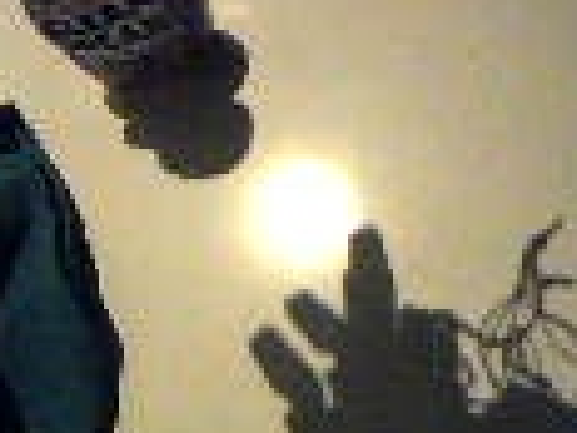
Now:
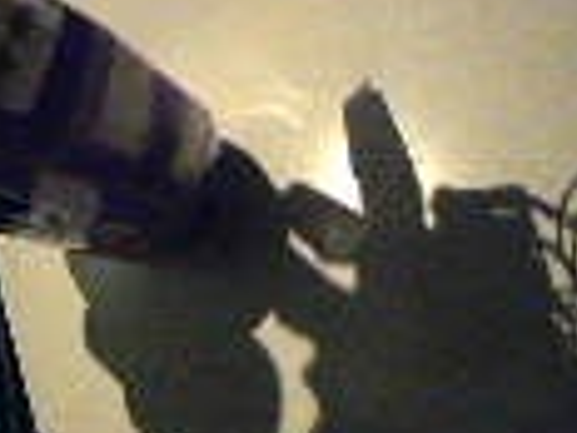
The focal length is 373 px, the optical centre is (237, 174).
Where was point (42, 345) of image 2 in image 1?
[88, 163]
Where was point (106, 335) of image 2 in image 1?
[143, 134]
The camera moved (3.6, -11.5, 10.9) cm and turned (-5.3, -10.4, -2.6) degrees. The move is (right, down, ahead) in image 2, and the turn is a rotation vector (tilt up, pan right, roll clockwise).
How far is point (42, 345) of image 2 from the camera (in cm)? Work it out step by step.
Match in image 1: (88, 163)
Lens distortion: too large to triangulate
Estimated depth ≈ 15.3 cm
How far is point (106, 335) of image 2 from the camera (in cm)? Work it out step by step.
Match in image 1: (143, 134)
Lens distortion: too large to triangulate
Estimated depth ≈ 13.6 cm
